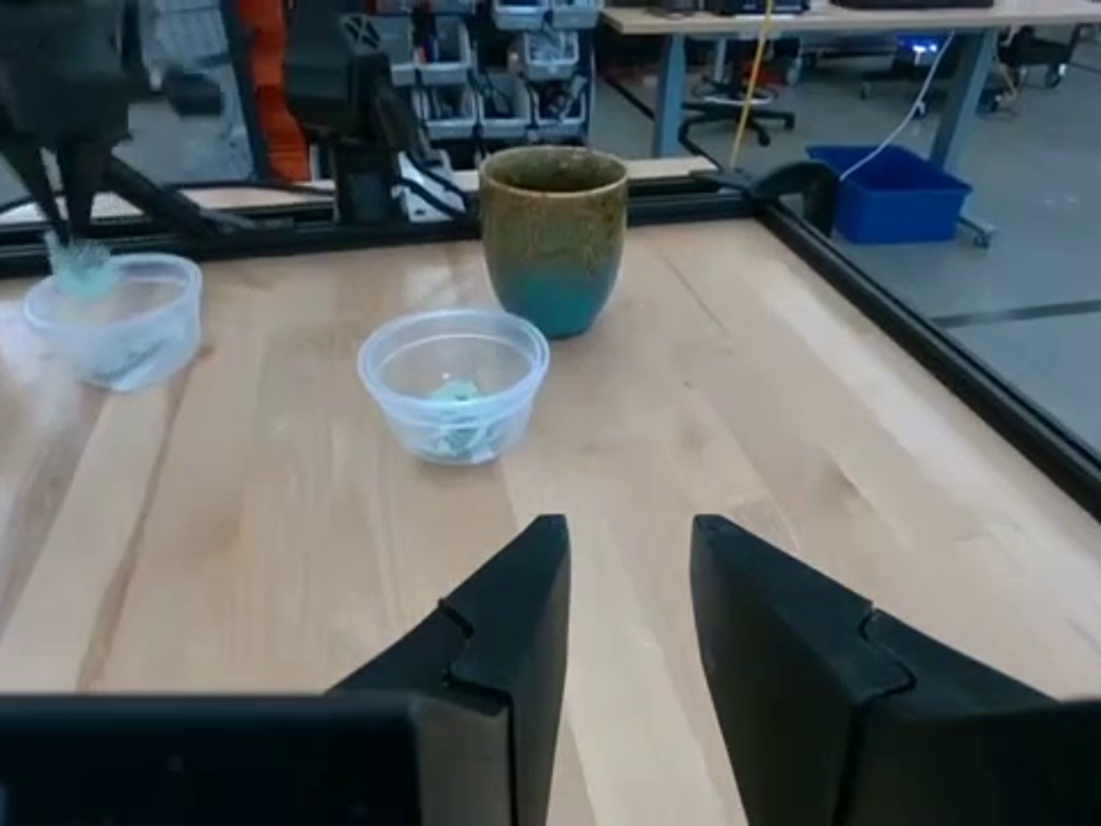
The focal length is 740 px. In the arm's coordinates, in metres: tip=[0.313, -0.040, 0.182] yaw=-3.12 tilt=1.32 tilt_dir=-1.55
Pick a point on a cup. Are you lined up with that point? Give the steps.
Cup: at (579, 260)
Going straight down, the gripper lands: below the picture
Gap right in the picture ≈ 0.005 m
Gap up in the picture ≈ 0.369 m
Picture right, in the arm's axes = (cos(yaw), sin(yaw)) = (cos(-3.12), sin(-3.12)) = (-1.000, -0.022)
Picture up, in the arm's axes = (-sin(yaw), cos(yaw)) = (0.022, -1.000)
Move = gap right × picture right + gap up × picture up = 0.005 × (-1.000, -0.022) + 0.369 × (0.022, -1.000) = (0.003, -0.369) m
Target = tip + move = (0.313, -0.040) + (0.003, -0.369) = (0.316, -0.409) m
Distance to move = √(0.003² + (-0.369)²) = 0.369 m
Lined up (within 0.02 m)? 0.369 ≥ 0.02, so no
